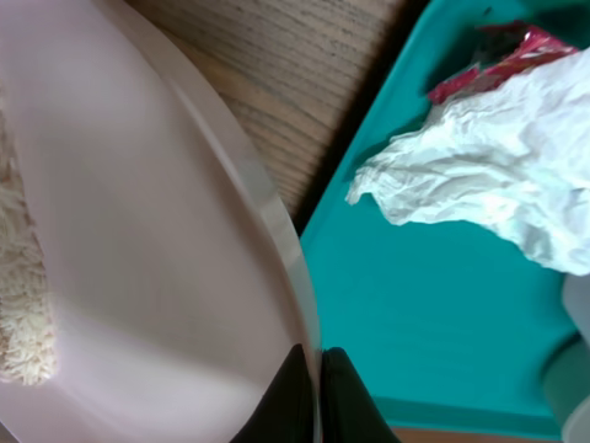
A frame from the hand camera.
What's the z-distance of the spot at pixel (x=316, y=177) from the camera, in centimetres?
20.9 centimetres
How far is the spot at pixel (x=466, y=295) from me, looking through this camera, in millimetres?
274 millimetres
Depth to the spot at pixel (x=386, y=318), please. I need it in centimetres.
27.1 centimetres
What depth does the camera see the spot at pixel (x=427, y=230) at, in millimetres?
238 millimetres
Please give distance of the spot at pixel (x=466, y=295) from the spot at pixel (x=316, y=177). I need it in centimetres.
14.8 centimetres
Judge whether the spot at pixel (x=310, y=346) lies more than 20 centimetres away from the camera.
no
